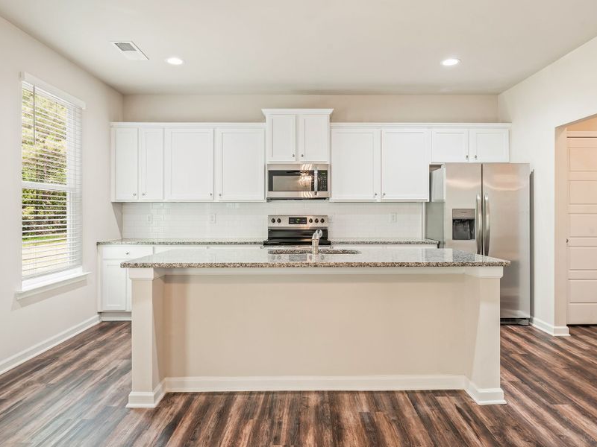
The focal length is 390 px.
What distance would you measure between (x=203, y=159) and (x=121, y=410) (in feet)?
9.94

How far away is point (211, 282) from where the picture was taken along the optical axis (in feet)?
8.71

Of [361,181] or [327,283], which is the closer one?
[327,283]

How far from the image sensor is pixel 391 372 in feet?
8.69

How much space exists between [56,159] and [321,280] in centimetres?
292

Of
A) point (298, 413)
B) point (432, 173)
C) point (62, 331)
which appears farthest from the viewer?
point (432, 173)

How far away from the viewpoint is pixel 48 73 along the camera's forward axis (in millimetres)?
3642

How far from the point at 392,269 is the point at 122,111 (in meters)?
4.24

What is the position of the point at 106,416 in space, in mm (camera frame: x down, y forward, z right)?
(1144, 2338, -1133)

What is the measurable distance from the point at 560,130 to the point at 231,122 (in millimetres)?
3670

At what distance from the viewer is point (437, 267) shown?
8.11 feet

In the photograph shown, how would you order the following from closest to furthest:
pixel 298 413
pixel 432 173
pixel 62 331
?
1. pixel 298 413
2. pixel 62 331
3. pixel 432 173

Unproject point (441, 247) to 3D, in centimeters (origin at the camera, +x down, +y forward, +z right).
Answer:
(28, 443, 165)

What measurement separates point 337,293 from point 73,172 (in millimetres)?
3127

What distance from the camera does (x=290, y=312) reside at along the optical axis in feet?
8.72

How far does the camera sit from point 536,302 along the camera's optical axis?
417 centimetres

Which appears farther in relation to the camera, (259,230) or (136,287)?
(259,230)

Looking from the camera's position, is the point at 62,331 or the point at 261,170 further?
the point at 261,170

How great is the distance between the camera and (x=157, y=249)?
4.45 meters

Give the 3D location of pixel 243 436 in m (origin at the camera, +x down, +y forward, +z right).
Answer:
(1.15, 2.10, -0.29)

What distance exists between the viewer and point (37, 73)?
3.49 metres

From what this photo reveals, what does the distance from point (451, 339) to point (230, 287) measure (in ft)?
5.08

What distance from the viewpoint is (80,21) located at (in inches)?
123
